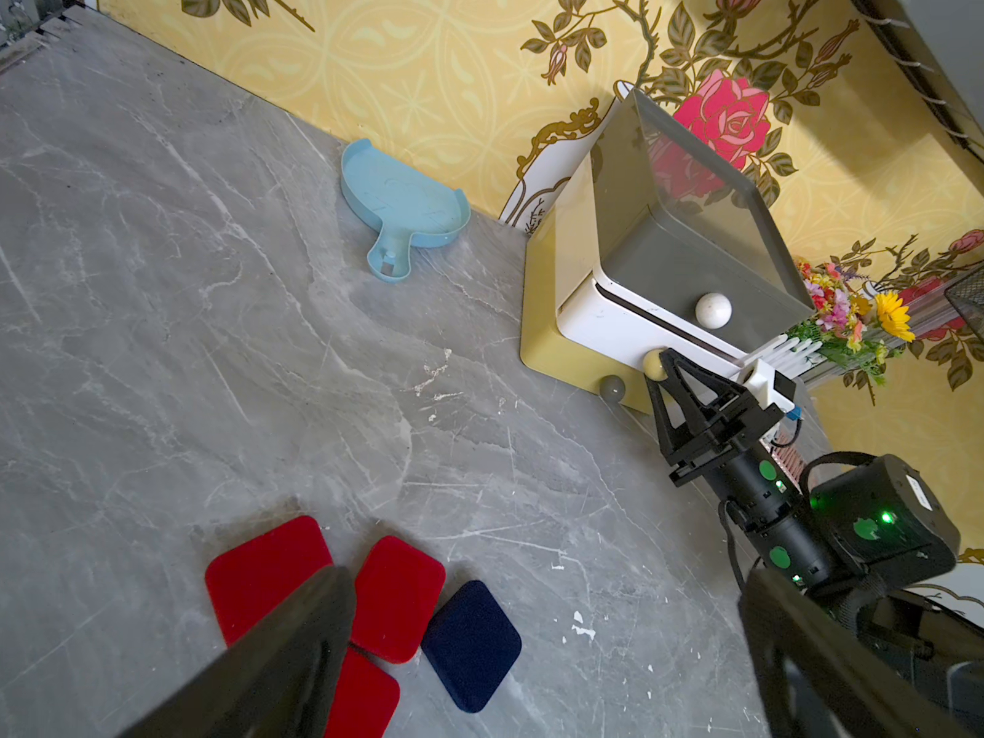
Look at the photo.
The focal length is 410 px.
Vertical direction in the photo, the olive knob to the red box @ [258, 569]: down.
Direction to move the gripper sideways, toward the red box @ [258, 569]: left.
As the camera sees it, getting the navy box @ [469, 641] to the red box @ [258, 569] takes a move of 11.6 cm to the left, 6.3 cm up and 3.7 cm back.
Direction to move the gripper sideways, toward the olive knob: right.
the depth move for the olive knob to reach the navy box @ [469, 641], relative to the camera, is closer
